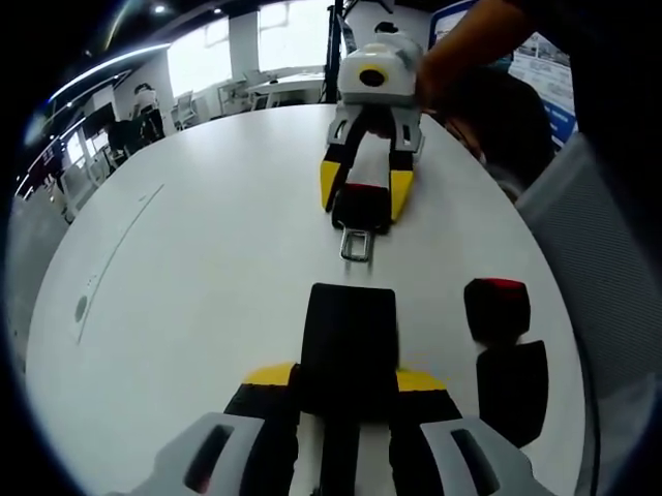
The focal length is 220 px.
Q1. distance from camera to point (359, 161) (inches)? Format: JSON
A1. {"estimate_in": 10.9}

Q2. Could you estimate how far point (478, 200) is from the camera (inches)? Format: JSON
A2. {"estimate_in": 9.2}

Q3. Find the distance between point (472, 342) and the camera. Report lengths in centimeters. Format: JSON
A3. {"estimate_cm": 13.0}

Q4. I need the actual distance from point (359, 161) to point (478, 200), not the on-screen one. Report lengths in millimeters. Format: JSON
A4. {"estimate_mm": 167}

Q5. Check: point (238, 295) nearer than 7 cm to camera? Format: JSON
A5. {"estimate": false}

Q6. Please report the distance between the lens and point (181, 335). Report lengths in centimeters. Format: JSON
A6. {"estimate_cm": 13.0}

